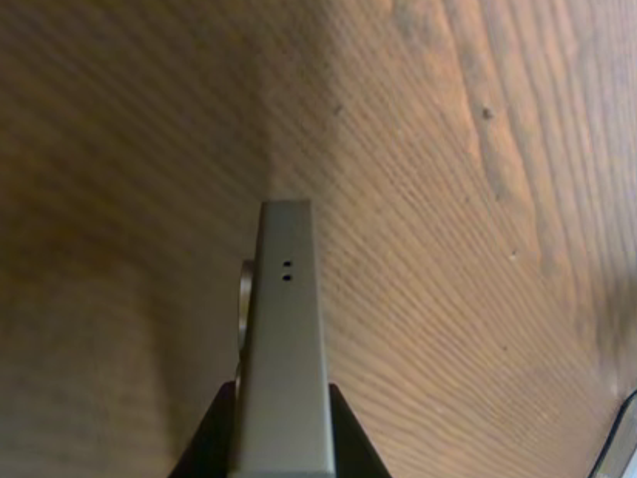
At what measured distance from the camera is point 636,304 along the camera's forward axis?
393 mm

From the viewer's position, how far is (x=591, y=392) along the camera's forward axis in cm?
38.7

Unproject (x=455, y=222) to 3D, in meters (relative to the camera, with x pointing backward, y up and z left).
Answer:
(-0.186, 0.006, -0.050)

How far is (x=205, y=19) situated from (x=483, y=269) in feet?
0.51

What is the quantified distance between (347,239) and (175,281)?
0.06 m

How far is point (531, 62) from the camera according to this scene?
0.19m

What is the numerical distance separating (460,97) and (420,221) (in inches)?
1.66

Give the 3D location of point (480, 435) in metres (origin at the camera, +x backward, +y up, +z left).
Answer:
(-0.267, -0.103, -0.085)

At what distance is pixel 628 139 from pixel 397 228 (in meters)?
0.19

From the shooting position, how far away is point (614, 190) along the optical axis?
11.19 inches

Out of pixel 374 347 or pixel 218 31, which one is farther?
pixel 374 347

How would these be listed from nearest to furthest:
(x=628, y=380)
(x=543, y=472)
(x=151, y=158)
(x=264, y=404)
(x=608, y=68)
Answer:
(x=264, y=404), (x=151, y=158), (x=608, y=68), (x=543, y=472), (x=628, y=380)

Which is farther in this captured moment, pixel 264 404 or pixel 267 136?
pixel 267 136

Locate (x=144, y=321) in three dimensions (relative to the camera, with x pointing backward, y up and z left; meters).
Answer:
(-0.112, -0.019, 0.040)

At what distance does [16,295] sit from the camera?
0.301ft

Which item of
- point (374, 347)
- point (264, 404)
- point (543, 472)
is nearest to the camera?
point (264, 404)

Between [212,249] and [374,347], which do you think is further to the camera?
[374,347]

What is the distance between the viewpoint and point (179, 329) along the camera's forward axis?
120 mm

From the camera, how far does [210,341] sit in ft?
0.42

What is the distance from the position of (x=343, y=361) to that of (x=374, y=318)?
0.02m

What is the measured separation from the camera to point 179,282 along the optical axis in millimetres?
116

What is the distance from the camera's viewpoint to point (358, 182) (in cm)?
14.5

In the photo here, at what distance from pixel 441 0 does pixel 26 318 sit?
13.5cm
